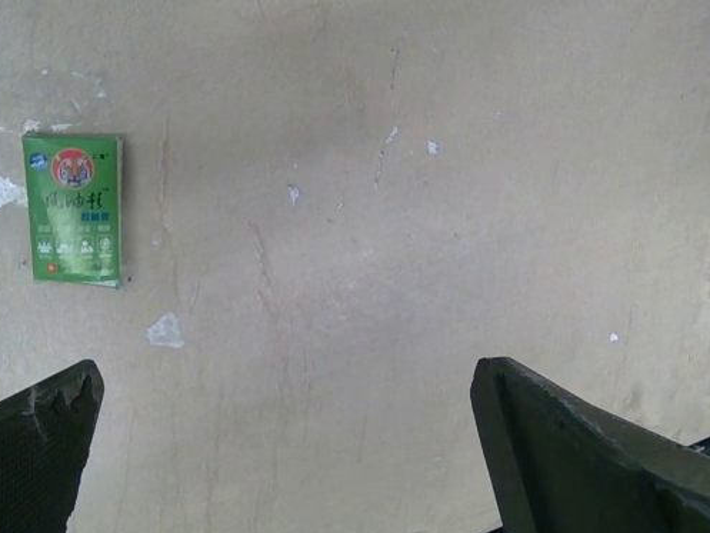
### Is the spot at (592, 497) less than 24 cm from the camera?
(1) No
(2) Yes
2

### Is the spot at (445, 219) less than 53 cm from the camera?
(1) No
(2) Yes
2

### Is the spot at (183, 407) less than 22 cm from the camera?
(1) No
(2) Yes
1

### Is the spot at (223, 389) less than 20 cm from the camera?
(1) Yes
(2) No
2

### Is the spot at (640, 205) less than 50 cm from the camera?
(1) Yes
(2) No
1

### Is the spot at (310, 149) less than 10 cm from the camera?
(1) No
(2) Yes
1

